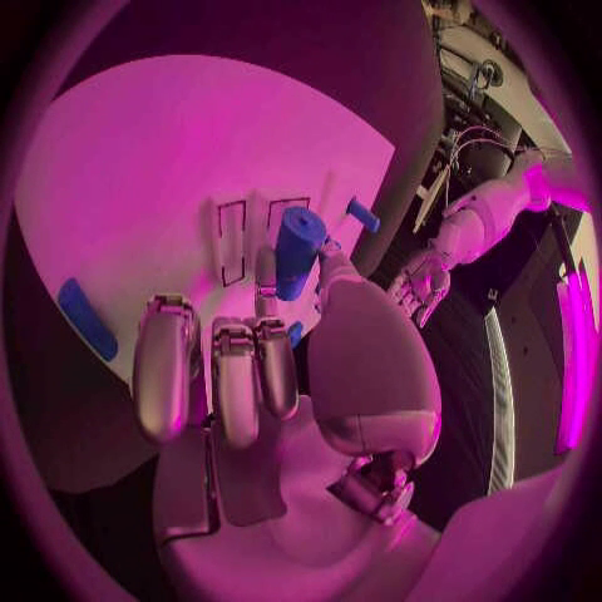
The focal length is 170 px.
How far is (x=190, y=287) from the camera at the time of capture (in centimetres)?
11.5

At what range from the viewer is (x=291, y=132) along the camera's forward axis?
100 millimetres

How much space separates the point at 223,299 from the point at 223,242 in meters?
0.057

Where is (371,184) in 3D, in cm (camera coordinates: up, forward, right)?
(14.4, 22.8, 11.7)

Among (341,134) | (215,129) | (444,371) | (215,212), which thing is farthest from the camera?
(444,371)

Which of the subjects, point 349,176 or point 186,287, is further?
point 349,176

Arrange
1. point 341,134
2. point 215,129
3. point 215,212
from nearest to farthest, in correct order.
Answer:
point 215,129 → point 215,212 → point 341,134

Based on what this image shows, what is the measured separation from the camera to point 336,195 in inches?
7.15

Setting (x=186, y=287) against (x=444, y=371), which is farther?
(x=444, y=371)

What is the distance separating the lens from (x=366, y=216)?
186mm

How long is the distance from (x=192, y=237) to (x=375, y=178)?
10.33 inches

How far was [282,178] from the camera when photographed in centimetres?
12.1

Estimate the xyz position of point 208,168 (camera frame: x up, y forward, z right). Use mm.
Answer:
(61, 79, -51)

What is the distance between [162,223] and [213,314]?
0.088 m

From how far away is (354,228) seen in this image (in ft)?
0.893

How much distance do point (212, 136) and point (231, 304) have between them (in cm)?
12.1

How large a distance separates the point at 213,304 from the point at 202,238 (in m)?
0.057

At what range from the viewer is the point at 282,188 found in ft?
0.415

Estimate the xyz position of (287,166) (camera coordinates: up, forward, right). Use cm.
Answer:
(8.3, 11.7, -0.7)

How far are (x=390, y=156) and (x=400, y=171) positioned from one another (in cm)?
10.0

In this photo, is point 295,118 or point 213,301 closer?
point 295,118

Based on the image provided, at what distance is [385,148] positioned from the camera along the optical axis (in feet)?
0.639

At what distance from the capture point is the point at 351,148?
0.495 ft
